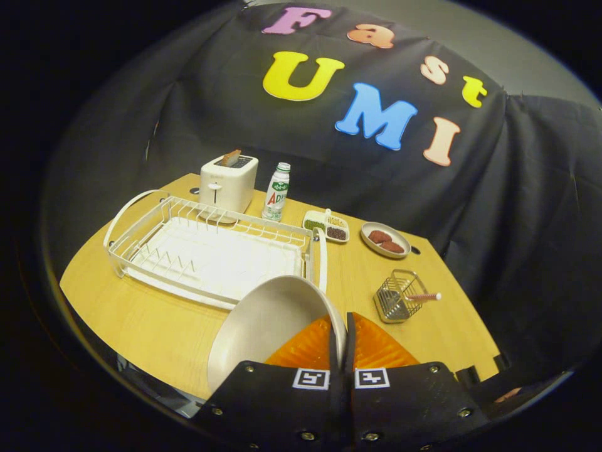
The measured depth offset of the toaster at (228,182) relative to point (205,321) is 7.5in.
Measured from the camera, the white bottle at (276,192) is 21.9in away.
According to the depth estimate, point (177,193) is 25.2in from the camera.
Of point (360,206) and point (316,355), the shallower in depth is point (316,355).
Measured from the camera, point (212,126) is 30.4in away.
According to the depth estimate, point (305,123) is 31.4in from the camera.
